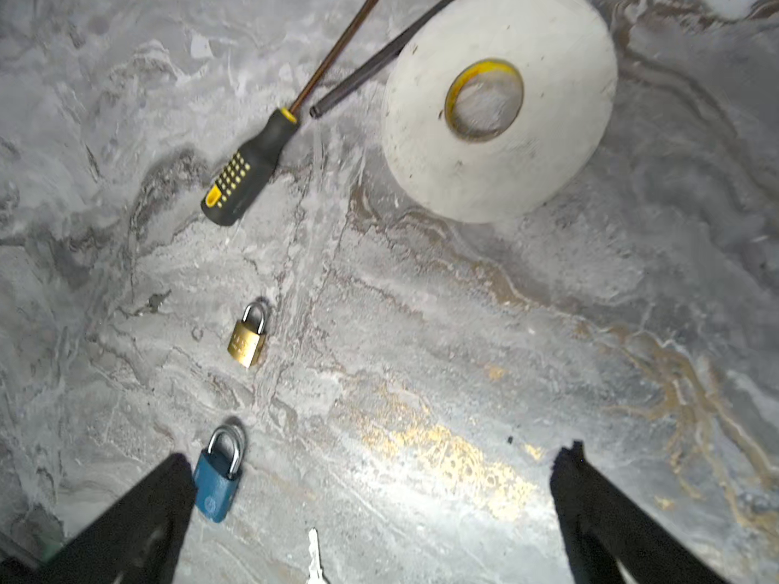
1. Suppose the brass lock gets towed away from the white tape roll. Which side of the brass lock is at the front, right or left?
left
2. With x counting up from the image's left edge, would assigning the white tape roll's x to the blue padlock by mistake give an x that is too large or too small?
too large
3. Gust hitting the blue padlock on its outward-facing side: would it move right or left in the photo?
right
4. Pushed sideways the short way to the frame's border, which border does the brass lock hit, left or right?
left
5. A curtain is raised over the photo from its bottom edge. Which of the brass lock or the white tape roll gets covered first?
the brass lock
